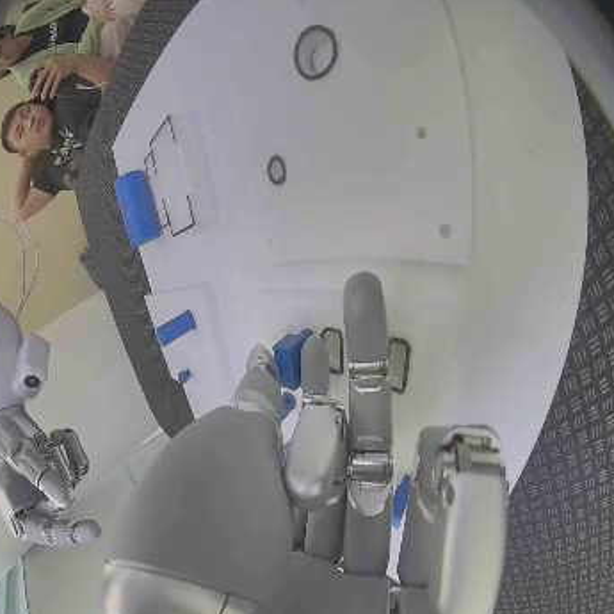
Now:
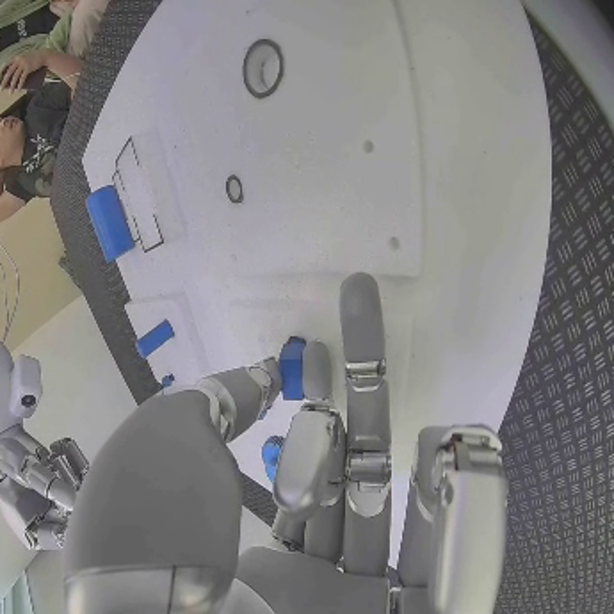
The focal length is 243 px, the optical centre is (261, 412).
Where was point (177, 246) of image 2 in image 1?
[207, 231]
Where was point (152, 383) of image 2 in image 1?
[164, 378]
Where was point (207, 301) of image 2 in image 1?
[235, 292]
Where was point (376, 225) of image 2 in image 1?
[426, 211]
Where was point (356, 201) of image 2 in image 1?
[407, 186]
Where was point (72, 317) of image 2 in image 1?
[88, 313]
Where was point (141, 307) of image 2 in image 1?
[162, 296]
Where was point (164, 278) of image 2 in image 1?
[190, 268]
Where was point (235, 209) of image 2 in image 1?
[276, 190]
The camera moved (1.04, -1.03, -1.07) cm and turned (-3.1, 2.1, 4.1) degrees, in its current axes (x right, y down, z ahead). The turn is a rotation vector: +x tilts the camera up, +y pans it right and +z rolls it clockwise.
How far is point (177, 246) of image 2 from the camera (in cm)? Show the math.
In image 1: (207, 231)
Lens distortion: too large to triangulate
Depth ≈ 16.3 cm
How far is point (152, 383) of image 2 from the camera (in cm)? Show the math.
In image 1: (164, 378)
Lens distortion: too large to triangulate
Depth ≈ 42.7 cm
